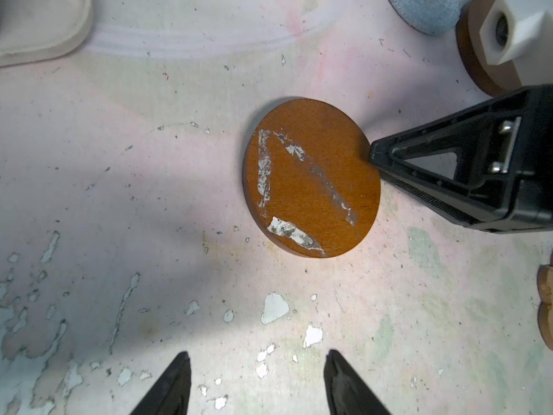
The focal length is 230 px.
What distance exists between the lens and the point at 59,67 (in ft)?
0.412

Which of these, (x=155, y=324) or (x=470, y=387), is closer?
(x=155, y=324)

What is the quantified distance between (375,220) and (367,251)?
2.6 cm

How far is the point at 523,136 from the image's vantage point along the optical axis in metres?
0.123

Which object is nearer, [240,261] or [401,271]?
[240,261]

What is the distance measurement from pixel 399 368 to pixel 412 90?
0.750ft

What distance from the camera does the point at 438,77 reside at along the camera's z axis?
0.835 feet

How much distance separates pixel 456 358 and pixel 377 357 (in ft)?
0.296

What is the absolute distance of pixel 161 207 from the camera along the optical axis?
136 millimetres

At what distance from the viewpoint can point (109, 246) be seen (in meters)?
0.122

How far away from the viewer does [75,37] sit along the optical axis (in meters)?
0.130

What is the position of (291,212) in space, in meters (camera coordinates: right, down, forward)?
(0.009, 0.004, 0.161)

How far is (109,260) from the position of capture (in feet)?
0.397

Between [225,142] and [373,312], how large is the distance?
16.3 cm

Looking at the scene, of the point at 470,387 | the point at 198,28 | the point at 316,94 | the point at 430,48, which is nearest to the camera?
the point at 198,28

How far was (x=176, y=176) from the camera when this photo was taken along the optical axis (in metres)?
0.142

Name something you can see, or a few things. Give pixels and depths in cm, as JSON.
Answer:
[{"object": "brown disc coaster", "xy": [310, 180], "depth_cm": 16.9}]

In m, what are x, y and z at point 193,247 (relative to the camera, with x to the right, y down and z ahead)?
(-0.052, 0.024, 0.139)
